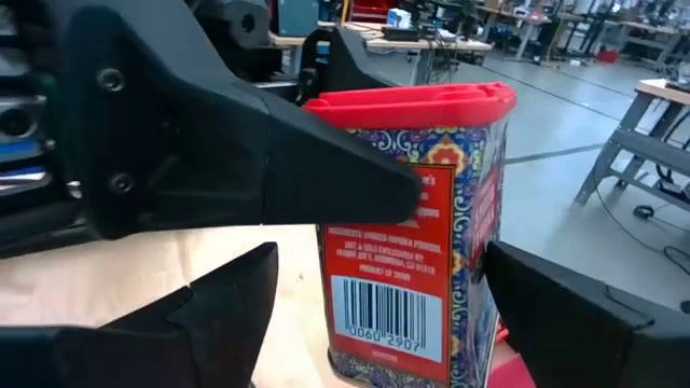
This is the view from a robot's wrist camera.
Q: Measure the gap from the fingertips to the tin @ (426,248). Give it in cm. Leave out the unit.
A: 2.5
